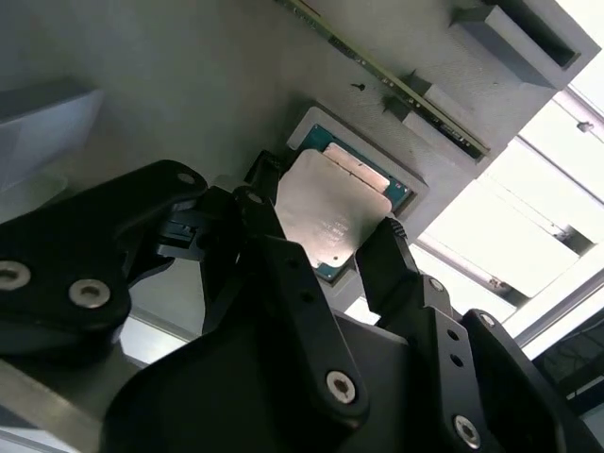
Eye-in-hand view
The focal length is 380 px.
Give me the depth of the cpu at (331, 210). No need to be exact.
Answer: Roughly 15 cm.
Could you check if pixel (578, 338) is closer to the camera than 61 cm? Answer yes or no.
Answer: No.
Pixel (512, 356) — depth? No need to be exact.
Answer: Roughly 10 cm.
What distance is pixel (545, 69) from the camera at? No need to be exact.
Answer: Roughly 11 cm.
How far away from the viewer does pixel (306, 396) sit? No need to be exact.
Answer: Roughly 6 cm.
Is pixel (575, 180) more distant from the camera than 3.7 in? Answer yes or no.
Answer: Yes.
